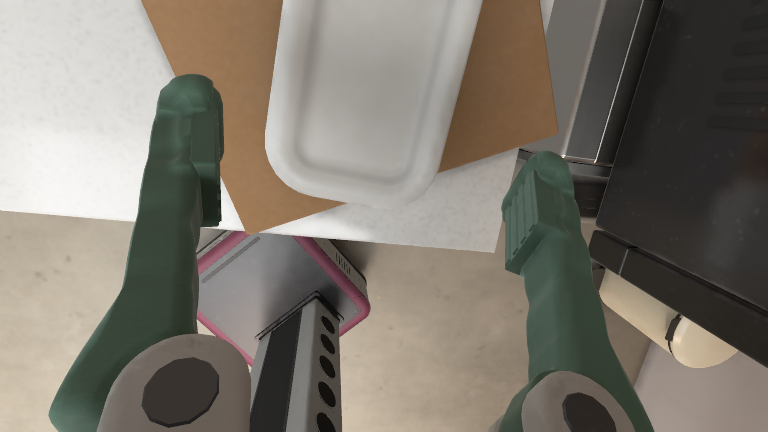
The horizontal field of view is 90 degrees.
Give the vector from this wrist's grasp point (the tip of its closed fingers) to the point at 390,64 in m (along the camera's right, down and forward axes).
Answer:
(0.006, -0.057, 0.068)

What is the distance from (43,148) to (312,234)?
188 millimetres

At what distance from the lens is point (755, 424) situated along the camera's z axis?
1187 millimetres

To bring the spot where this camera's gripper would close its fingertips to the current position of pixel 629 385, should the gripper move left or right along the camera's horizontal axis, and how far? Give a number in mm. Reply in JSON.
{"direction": "right", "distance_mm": 50}

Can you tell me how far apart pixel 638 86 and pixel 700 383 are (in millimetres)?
1537

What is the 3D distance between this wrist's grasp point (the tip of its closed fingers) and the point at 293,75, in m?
0.089

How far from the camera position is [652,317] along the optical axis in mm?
1186

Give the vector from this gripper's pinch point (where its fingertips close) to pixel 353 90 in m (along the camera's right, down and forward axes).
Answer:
(-0.014, -0.044, 0.070)

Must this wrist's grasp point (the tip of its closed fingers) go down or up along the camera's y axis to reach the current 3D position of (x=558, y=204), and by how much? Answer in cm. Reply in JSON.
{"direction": "down", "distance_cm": 1.9}

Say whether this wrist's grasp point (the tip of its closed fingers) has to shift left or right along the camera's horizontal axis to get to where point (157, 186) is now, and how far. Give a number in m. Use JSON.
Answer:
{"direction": "left", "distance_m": 0.047}

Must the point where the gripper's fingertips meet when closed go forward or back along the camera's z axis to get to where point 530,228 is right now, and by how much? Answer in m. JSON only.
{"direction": "back", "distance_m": 0.025}

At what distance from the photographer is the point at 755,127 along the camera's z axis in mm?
245

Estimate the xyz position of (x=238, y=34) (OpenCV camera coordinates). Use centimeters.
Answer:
(-9.3, -11.6, 24.5)

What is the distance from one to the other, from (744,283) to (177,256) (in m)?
0.319

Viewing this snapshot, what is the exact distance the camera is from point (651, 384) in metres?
1.556

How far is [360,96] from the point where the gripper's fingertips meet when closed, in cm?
8.3

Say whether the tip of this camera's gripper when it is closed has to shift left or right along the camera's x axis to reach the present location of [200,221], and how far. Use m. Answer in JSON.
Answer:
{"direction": "left", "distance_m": 0.045}

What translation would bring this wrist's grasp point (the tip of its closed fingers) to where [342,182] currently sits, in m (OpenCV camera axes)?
(-0.021, 0.004, 0.080)

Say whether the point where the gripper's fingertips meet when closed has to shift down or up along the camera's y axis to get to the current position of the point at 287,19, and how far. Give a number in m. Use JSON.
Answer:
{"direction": "up", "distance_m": 0.073}

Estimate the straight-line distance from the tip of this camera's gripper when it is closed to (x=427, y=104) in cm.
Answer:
8.9
